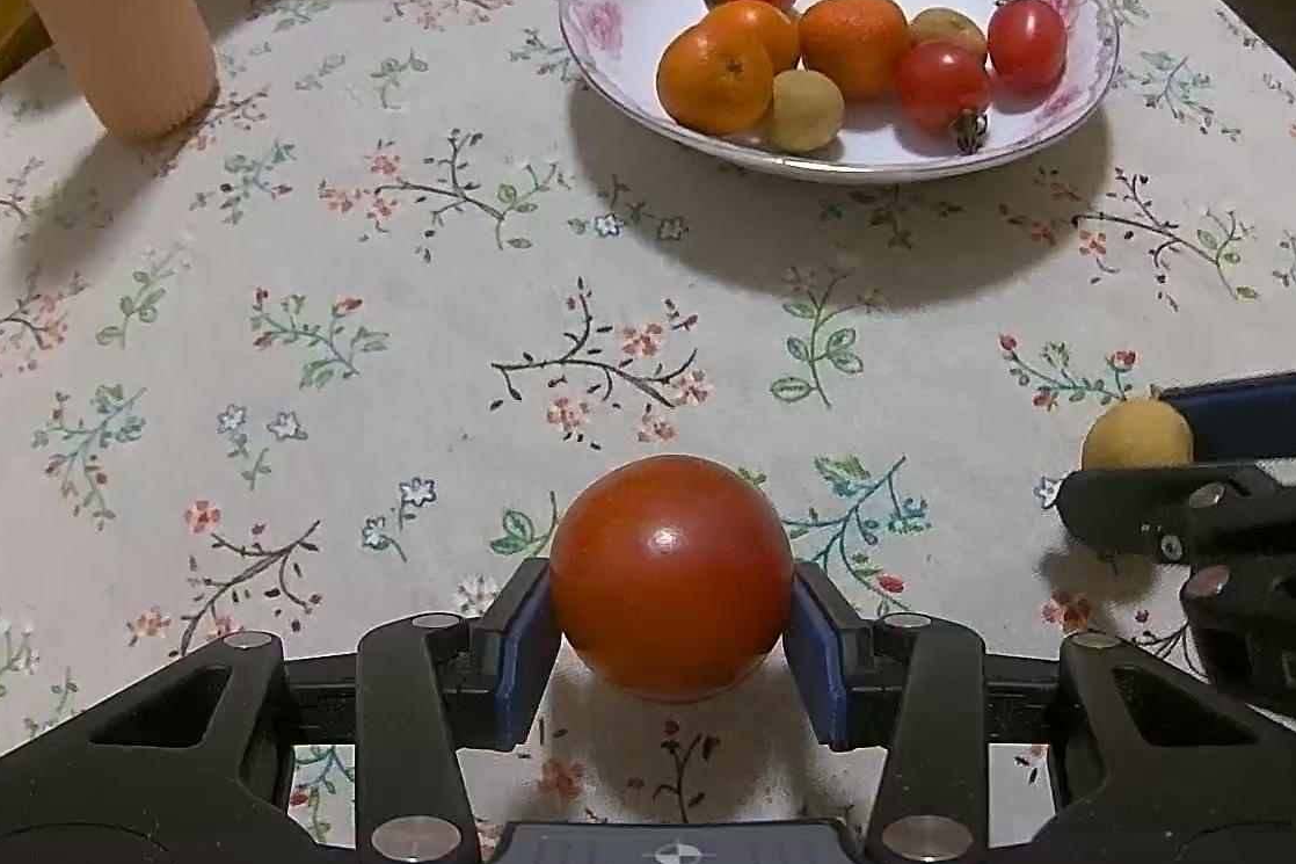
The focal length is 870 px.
- Does the width of the red tomato exceed 8 centimetres?
1: No
2: Yes
- 1: No
